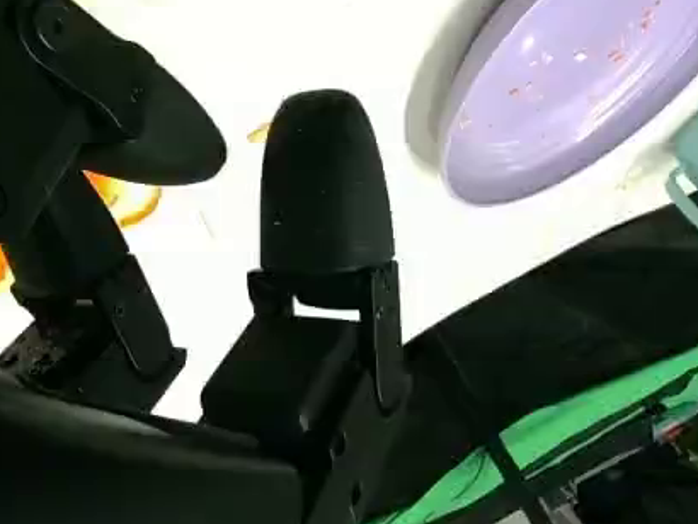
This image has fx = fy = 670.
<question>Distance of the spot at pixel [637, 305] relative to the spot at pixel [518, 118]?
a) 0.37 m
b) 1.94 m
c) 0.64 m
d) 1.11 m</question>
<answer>c) 0.64 m</answer>
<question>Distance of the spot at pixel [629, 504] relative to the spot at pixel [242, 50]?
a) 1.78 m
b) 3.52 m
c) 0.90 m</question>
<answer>b) 3.52 m</answer>
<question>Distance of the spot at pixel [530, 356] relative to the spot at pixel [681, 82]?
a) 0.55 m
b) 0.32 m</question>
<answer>a) 0.55 m</answer>
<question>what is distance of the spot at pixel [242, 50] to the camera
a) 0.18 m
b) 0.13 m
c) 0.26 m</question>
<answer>c) 0.26 m</answer>
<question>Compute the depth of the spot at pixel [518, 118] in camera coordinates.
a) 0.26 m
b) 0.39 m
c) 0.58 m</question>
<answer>b) 0.39 m</answer>
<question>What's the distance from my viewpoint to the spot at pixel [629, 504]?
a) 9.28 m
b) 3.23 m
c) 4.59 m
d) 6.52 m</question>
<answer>b) 3.23 m</answer>
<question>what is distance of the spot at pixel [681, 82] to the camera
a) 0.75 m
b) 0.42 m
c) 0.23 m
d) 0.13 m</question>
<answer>b) 0.42 m</answer>
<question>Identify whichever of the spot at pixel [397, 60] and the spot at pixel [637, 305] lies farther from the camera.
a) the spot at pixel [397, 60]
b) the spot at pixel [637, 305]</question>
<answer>b) the spot at pixel [637, 305]</answer>
